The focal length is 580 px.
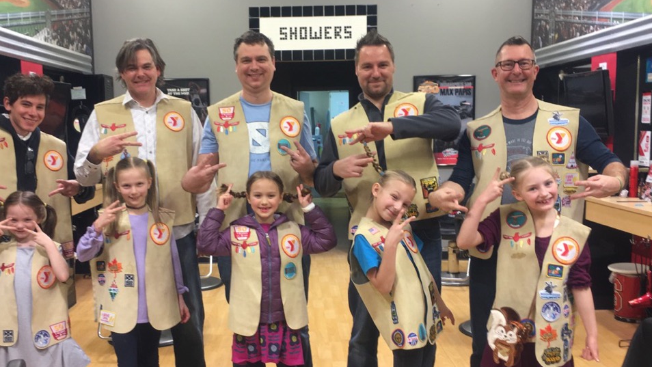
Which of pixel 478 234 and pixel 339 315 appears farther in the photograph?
pixel 339 315

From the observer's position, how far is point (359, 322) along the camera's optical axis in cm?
250

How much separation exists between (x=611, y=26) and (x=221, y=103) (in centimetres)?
422

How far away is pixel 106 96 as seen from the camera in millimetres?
6266

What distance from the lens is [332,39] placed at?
270 inches

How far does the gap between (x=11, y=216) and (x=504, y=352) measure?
213cm

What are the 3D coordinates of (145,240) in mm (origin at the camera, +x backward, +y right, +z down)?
(-2513, -802, 254)

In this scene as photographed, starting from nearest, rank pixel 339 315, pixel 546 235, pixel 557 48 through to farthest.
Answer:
pixel 546 235 → pixel 339 315 → pixel 557 48

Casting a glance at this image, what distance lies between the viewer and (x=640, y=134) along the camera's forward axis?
5.33 metres

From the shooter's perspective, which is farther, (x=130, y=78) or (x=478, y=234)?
(x=130, y=78)

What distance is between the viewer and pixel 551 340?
206 cm

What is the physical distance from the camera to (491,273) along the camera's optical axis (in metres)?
2.33

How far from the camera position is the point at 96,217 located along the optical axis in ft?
19.2

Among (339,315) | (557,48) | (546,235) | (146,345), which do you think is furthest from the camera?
(557,48)

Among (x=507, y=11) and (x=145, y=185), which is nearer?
(x=145, y=185)

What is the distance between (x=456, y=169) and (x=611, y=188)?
24.3 inches

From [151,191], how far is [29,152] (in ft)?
2.62

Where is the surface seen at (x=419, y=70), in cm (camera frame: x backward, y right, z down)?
(-702, 112, -136)

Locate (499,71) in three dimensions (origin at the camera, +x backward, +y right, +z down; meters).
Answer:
(-2.29, 0.68, -0.44)

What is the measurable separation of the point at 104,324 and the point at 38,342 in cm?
36

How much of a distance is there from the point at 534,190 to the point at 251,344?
1.30 metres

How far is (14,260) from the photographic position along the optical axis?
253 cm

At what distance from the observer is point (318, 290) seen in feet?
17.7
